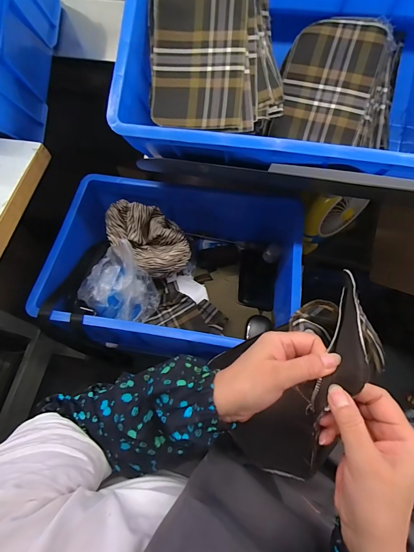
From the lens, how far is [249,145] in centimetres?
42.6

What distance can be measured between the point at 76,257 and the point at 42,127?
29.4cm

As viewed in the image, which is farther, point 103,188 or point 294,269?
point 103,188

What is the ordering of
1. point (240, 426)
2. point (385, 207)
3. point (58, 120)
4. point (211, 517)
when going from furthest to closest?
point (385, 207)
point (58, 120)
point (240, 426)
point (211, 517)

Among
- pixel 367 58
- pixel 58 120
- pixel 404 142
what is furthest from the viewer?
pixel 58 120

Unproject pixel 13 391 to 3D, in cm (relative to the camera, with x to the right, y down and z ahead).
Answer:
(-51.7, 30.8, 79.5)

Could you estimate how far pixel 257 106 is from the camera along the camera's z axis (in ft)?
1.51

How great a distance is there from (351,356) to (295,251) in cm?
36.1

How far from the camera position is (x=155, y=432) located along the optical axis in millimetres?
305

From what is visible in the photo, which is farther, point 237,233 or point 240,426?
point 237,233

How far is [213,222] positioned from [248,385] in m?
0.61

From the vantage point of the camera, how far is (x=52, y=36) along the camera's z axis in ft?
2.13

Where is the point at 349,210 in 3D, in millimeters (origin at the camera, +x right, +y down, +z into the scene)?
(400, -183, 836)

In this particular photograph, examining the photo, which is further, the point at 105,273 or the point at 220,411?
the point at 105,273

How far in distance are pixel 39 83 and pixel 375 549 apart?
34.95 inches

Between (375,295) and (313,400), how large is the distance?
921mm

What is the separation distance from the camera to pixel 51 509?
0.20 meters

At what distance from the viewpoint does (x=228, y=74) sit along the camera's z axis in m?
0.47

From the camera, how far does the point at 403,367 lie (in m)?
1.05

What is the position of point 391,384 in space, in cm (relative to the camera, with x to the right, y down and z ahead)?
(66.1, 39.0, 106.9)

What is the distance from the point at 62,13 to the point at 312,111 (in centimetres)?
60.7

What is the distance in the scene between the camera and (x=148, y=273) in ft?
2.24

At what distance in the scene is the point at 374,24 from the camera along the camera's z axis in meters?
0.49
